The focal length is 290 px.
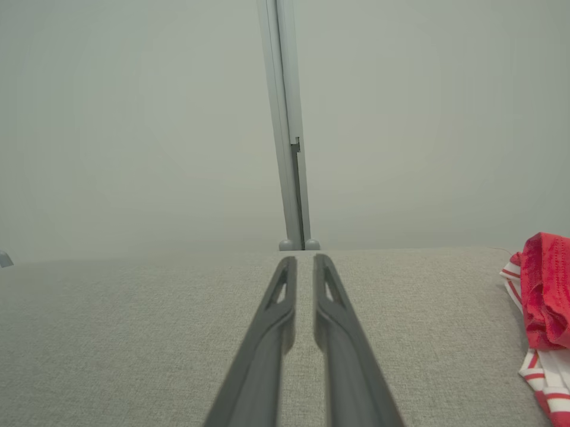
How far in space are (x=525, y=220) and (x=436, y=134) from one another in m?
0.31

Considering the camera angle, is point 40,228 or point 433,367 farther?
point 40,228

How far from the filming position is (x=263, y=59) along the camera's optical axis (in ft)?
2.15

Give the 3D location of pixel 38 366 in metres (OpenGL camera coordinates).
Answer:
(-0.224, -0.139, -0.260)

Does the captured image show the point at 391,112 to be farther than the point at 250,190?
No

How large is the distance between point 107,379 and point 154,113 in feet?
2.12

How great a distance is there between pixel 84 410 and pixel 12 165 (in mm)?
936

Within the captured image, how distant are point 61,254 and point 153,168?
18.49 inches

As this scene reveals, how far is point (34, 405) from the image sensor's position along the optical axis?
0.721 feet

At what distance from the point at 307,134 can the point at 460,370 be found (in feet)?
1.89

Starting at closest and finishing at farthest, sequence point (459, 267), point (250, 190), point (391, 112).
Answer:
point (459, 267), point (391, 112), point (250, 190)

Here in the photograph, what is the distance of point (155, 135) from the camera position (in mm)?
757

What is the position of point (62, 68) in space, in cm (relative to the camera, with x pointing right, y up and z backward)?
(-52.8, 34.4, -73.5)

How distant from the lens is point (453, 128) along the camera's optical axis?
0.63 m

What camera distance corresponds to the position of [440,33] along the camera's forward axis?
580mm

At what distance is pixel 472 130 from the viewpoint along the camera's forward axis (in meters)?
0.63

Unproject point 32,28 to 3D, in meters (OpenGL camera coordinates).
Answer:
(-0.585, 0.428, -0.713)

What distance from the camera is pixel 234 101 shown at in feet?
2.29

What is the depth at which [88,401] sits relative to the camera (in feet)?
0.72

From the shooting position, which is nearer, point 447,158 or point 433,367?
point 433,367

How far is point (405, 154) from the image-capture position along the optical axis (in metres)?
0.67

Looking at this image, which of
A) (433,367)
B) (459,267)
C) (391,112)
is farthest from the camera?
(391,112)

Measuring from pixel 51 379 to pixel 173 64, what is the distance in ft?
2.14
